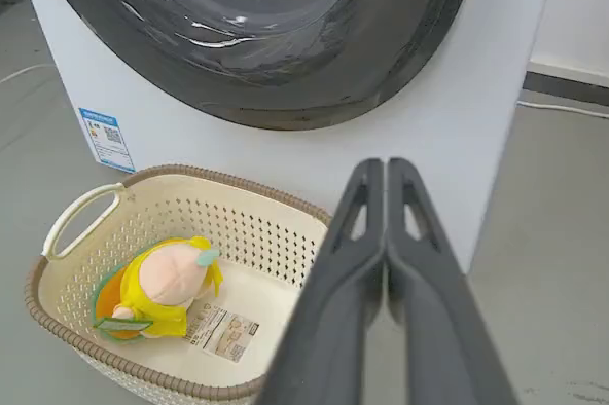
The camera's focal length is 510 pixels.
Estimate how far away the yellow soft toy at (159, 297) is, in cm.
54.9
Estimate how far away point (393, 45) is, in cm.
44.8
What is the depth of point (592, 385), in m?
0.599
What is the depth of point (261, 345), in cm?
60.9
